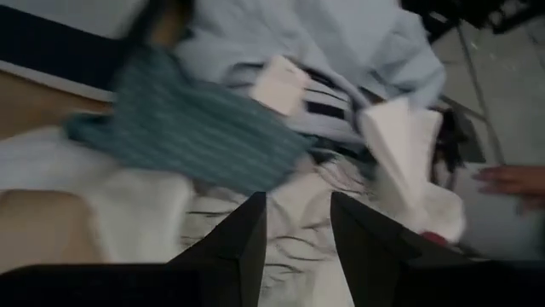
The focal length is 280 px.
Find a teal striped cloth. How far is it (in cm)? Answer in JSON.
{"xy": [184, 128], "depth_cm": 16.8}
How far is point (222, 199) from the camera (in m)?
0.17
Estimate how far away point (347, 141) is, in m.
0.22
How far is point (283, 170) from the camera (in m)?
0.17
